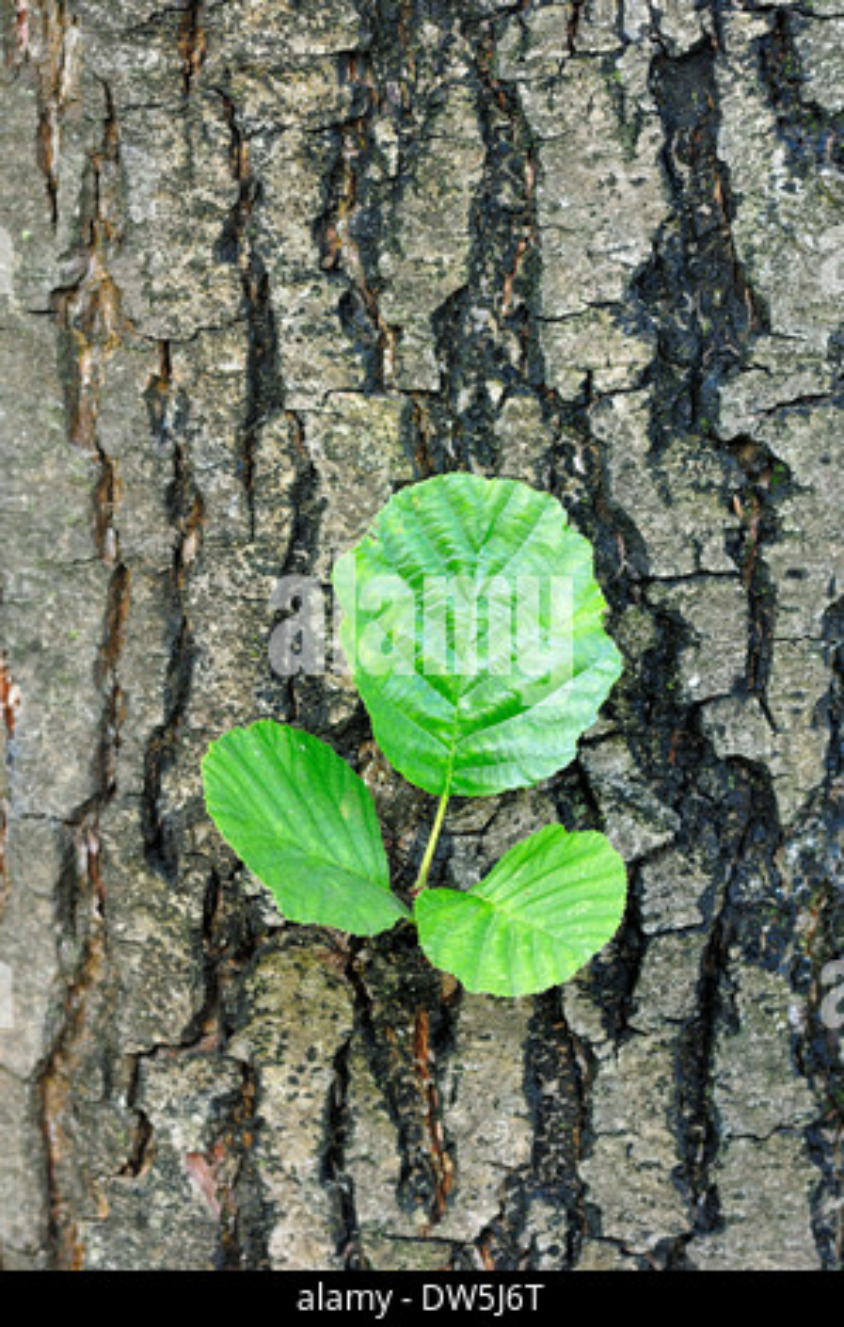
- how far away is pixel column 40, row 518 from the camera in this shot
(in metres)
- It's about 0.396 metres away.
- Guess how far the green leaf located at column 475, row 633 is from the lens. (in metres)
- Estimated at 0.364 metres.
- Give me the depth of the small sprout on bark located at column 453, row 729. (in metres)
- The camera is 0.366 metres from the small sprout on bark located at column 453, row 729.
